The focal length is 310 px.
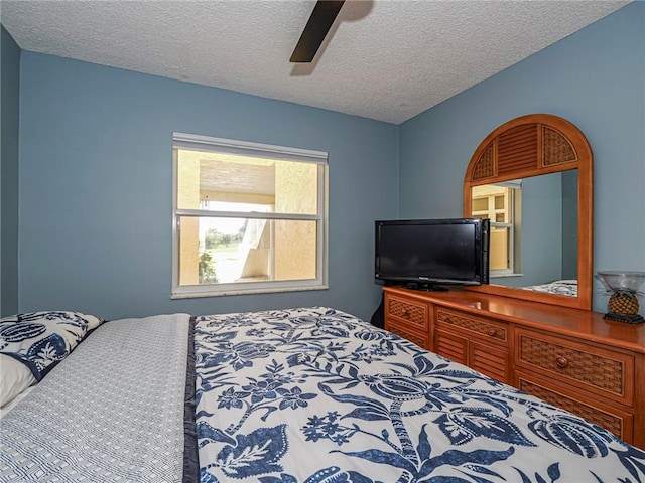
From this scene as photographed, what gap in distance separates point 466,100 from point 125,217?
3.00 m

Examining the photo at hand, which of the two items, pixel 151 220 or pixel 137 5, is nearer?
pixel 137 5

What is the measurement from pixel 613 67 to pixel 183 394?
2.70 metres

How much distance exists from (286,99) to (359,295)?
2.09m

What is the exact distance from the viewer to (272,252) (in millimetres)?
3078

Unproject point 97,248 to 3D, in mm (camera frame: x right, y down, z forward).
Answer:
(-1697, 49, 2342)

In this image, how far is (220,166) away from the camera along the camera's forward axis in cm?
288

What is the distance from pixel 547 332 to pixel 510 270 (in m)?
0.84

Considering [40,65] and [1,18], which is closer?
[1,18]

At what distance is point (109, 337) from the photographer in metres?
1.40

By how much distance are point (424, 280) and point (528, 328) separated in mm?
1025

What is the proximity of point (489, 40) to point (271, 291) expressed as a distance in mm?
2532

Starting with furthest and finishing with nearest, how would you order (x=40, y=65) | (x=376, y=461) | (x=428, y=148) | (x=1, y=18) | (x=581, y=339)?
(x=428, y=148)
(x=40, y=65)
(x=1, y=18)
(x=581, y=339)
(x=376, y=461)

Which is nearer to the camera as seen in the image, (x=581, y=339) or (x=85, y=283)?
(x=581, y=339)

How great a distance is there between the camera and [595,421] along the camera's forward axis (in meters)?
1.45

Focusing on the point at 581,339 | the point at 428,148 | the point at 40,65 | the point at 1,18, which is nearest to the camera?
the point at 581,339

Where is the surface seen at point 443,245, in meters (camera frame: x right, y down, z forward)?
(1.03, 0.03, 2.63)

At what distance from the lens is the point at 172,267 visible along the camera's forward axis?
2.57 metres

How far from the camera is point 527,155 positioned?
2.22 meters

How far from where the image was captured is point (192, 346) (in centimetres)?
141

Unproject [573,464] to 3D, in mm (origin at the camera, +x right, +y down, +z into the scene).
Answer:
(540, 479, 667)

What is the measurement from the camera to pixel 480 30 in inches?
76.0

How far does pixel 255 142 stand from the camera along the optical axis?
9.32 ft
